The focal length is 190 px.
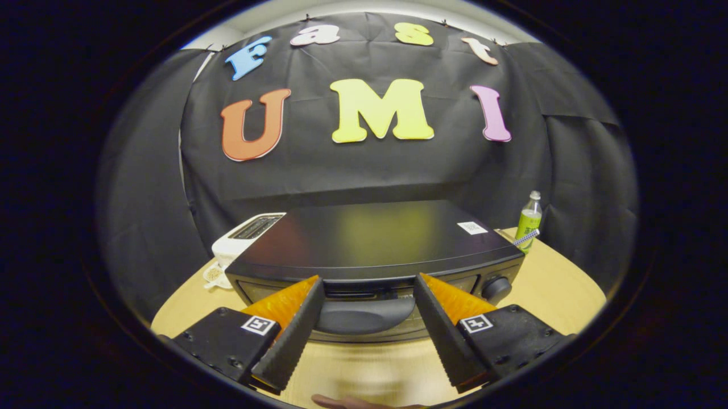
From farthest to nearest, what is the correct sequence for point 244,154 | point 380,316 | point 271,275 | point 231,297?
1. point 244,154
2. point 231,297
3. point 271,275
4. point 380,316

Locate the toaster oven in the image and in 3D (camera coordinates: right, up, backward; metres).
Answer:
(369, 236), at (0.002, -0.032, -0.212)

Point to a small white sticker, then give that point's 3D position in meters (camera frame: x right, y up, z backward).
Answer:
(472, 228), at (0.133, -0.024, -0.212)

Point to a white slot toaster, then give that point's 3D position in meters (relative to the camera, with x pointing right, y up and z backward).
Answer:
(247, 234), at (-0.239, -0.051, -0.311)

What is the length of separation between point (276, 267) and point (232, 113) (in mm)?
812

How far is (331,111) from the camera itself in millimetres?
563

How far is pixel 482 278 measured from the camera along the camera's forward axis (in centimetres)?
14.2

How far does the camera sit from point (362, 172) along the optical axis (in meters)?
0.597

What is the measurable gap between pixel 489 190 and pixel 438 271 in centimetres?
68.5

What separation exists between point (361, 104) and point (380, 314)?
0.695 metres

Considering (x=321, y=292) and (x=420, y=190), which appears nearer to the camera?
(x=321, y=292)

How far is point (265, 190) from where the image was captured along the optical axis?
0.585m

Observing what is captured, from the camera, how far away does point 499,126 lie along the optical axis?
56.6 centimetres

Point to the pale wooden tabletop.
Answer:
(546, 289)

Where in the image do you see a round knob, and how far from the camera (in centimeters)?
(496,287), 13.7 centimeters

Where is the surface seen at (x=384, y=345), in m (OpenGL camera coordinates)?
(0.024, -0.230, -0.208)

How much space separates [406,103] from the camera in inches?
22.58

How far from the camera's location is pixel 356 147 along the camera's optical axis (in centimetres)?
58.5

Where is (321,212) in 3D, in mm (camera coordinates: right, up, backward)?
(-81, 0, -310)

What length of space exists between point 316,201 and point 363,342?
1.642 feet

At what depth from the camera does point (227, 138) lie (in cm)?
53.3

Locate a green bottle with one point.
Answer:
[529,221]
